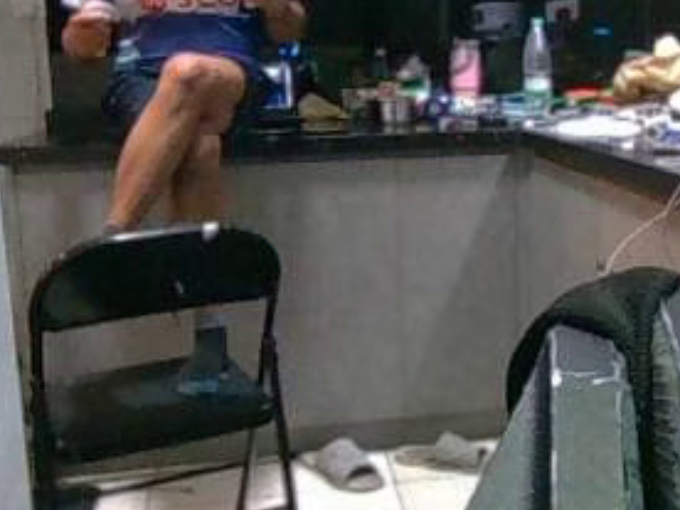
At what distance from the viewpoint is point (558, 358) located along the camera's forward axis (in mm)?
88

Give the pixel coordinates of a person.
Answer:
[176,20]

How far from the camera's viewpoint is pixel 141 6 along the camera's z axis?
6.067 ft

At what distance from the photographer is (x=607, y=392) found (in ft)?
0.269

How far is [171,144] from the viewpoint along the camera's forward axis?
1650 mm

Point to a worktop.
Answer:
[447, 134]

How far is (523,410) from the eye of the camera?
8.5cm

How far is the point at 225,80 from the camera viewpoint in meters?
1.707

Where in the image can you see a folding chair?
(166, 368)
